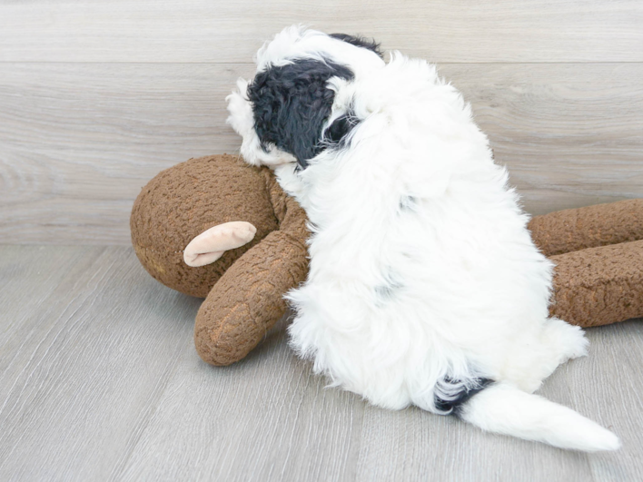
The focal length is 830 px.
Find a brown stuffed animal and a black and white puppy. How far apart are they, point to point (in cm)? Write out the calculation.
Brown stuffed animal: at (276, 255), depth ≈ 61.9 cm
Black and white puppy: at (409, 241), depth ≈ 57.2 cm
Offset across the image ≈ 10.0 cm
Depth offset = 61.9 - 57.2 = 4.7 cm
Distance = √(offset across the image² + depth offset²) = √(10.0² + 4.7²) = 11.0 cm
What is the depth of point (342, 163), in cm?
58.5
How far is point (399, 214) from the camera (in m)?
0.574
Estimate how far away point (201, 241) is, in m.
0.629
